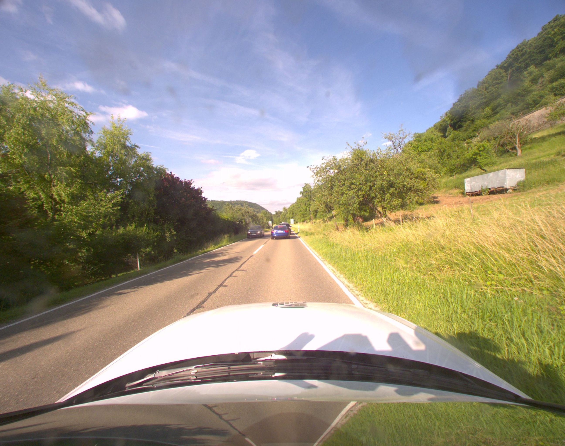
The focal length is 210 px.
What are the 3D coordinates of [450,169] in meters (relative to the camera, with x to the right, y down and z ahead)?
(30.42, -9.48, 39.27)

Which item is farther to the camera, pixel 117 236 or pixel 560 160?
pixel 560 160

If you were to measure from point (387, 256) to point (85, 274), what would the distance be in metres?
11.8

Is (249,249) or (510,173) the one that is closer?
(249,249)

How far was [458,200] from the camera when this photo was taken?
83.7ft

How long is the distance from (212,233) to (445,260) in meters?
24.8

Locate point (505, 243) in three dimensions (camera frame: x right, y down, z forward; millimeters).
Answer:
(3995, 383, 3849)

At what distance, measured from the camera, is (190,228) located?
61.2ft

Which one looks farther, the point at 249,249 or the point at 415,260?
the point at 249,249

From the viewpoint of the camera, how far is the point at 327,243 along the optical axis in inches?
514

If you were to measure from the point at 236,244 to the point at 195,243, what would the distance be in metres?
6.58

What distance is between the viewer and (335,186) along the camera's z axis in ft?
44.5

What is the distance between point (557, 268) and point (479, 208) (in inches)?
754

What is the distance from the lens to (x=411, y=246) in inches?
248

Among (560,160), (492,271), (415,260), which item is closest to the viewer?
(492,271)

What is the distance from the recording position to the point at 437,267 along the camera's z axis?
5.20 meters

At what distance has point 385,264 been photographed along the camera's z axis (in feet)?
19.7

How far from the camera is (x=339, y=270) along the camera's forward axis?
6.64 metres

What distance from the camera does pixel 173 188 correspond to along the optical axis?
1773 centimetres

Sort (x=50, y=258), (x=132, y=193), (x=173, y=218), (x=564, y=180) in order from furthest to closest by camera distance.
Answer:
(x=564, y=180), (x=173, y=218), (x=132, y=193), (x=50, y=258)

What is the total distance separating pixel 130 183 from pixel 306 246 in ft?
43.1

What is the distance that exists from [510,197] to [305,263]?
75.7ft

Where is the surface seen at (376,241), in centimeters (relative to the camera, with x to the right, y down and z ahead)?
(370, 81, 871)
